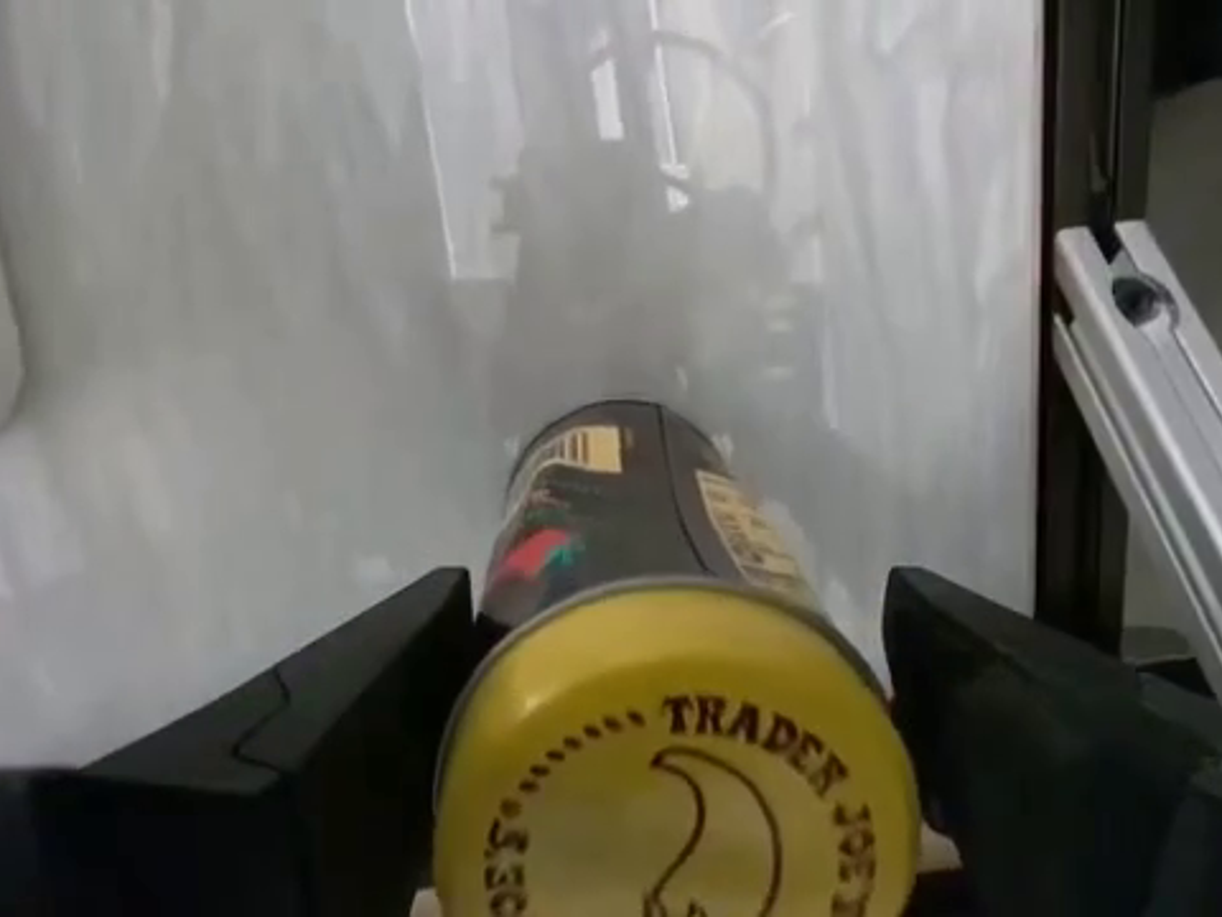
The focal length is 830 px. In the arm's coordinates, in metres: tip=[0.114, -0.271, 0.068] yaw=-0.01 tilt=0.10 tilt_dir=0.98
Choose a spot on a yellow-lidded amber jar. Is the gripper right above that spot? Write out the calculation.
Yellow-lidded amber jar: at (632, 510)
Where the gripper would land: (687, 608)
Offset right in the picture: about -0.007 m
Offset up in the picture: about 0.013 m
Picture right, in the arm's axes = (cos(yaw), sin(yaw)) = (cos(-0.01), sin(-0.01)) = (1.000, -0.010)
Picture up, in the arm's axes = (-sin(yaw), cos(yaw)) = (0.010, 1.000)
Move = offset right * picture right + offset up * picture up = -0.007 * (1.000, -0.010) + 0.013 * (0.010, 1.000) = (-0.007, 0.013) m
Goal = tip + move = (0.114, -0.271) + (-0.007, 0.013) = (0.107, -0.258) m
Distance to move = sqrt((-0.007)^2 + 0.013^2) = 0.015 m
Lined up (within 0.02 m)? 0.015 < 0.02, so yes
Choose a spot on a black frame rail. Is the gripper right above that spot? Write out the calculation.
Black frame rail: at (1090, 526)
Where the gripper would land: (687, 608)
Offset right in the picture: about 0.112 m
Offset up in the picture: about -0.020 m, ignoring height (the point only appears above the landing spot because of the viewpoint)
Picture right, in the arm's axes = (cos(yaw), sin(yaw)) = (cos(-0.01), sin(-0.01)) = (1.000, -0.010)
Picture up, in the arm's axes = (-sin(yaw), cos(yaw)) = (0.010, 1.000)
Move = offset right * picture right + offset up * picture up = 0.112 * (1.000, -0.010) + (-0.020) * (0.010, 1.000) = (0.112, -0.021) m
Goal = tip + move = (0.114, -0.271) + (0.112, -0.021) = (0.226, -0.292) m
Distance to move = sqrt(0.112^2 + (-0.021)^2) = 0.114 m
Lined up (within 0.02 m)? 0.114 >= 0.02, so no
